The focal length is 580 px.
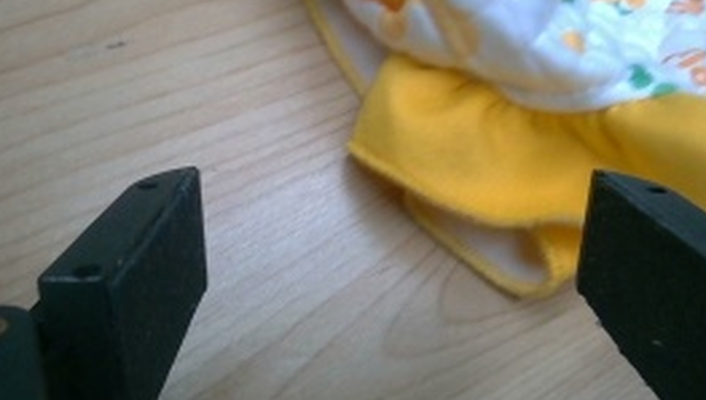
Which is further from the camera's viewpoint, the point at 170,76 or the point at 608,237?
the point at 170,76

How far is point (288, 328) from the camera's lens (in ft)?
0.417

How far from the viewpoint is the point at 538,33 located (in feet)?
0.401

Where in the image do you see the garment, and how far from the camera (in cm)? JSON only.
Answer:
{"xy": [629, 1], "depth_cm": 16.9}

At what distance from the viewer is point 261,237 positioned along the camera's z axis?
13.6 cm

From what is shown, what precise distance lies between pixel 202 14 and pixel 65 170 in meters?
0.061

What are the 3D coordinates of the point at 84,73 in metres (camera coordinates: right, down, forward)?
(-0.071, -0.034, 0.151)

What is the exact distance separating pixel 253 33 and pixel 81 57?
0.047 m

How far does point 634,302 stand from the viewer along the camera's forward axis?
0.081 meters

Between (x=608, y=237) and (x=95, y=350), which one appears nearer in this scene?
(x=95, y=350)

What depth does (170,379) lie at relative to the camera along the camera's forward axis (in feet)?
0.391

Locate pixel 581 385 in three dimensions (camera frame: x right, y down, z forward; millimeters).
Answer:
(49, 40, 129)

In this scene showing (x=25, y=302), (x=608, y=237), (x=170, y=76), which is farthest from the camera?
(x=170, y=76)

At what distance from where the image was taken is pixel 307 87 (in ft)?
0.518

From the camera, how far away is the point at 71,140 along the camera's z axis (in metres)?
0.141

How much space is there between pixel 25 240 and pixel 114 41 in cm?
6.1

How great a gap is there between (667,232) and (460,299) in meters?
0.064

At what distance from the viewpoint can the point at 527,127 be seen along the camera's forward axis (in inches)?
5.46
